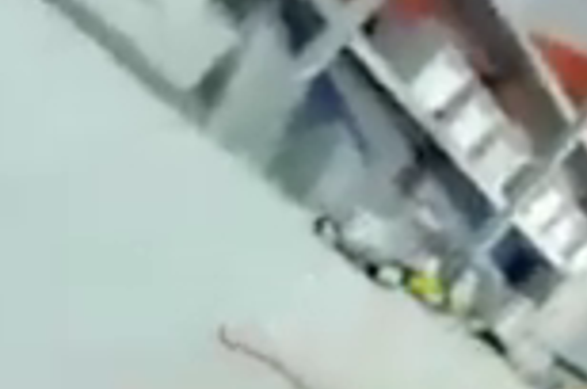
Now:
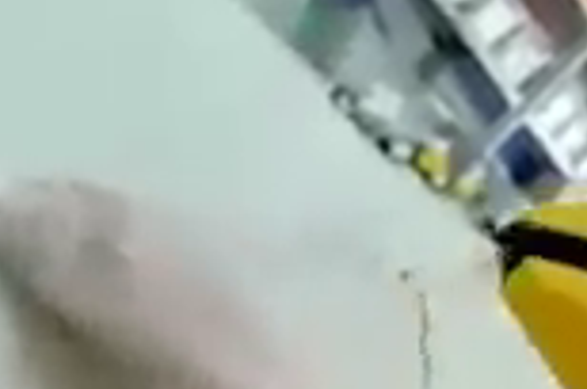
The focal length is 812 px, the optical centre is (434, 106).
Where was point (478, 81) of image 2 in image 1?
[461, 188]
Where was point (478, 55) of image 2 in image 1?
[458, 162]
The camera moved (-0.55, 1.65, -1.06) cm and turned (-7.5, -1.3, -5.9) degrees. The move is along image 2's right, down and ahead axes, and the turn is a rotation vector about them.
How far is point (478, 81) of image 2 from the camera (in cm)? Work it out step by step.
Match in image 1: (461, 188)
Lens distortion: small
With the camera's turn undone = (461, 188) rotated by (7.5, 1.3, 5.9) degrees = (476, 85)
Shift in y = 85 - 81 = 4 px, too small to triangulate
Depth ≈ 413.6 cm
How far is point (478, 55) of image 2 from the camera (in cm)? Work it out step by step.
Match in image 1: (458, 162)
Lens distortion: small
With the camera's turn undone = (458, 162) rotated by (7.5, 1.3, 5.9) degrees = (476, 59)
Shift in y = 59 - 55 = 4 px, too small to triangulate
Depth ≈ 379.2 cm
